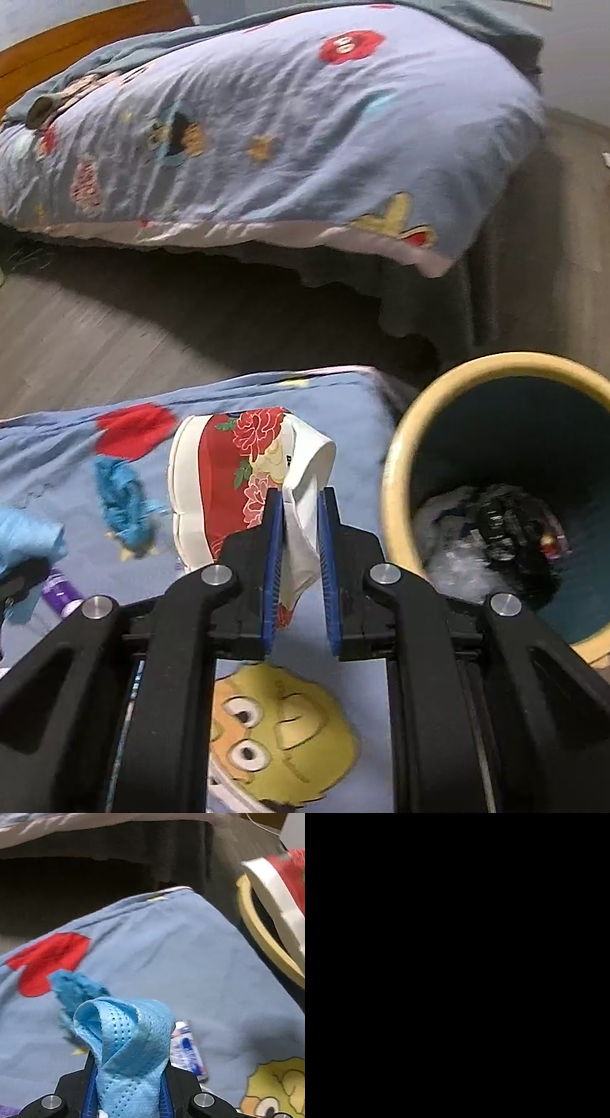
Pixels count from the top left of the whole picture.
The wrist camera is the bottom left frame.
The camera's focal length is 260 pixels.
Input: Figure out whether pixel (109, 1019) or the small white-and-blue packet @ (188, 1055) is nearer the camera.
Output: pixel (109, 1019)
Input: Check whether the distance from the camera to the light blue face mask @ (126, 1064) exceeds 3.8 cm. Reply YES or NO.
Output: YES
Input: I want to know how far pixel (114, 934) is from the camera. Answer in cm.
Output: 29.2 cm
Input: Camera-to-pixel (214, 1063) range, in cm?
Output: 22.7 cm
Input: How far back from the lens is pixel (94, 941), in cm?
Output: 28.0 cm
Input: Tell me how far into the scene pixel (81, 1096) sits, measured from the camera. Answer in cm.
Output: 7.5 cm
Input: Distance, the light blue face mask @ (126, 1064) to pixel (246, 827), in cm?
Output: 139.8 cm
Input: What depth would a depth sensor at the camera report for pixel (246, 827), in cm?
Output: 115.7 cm
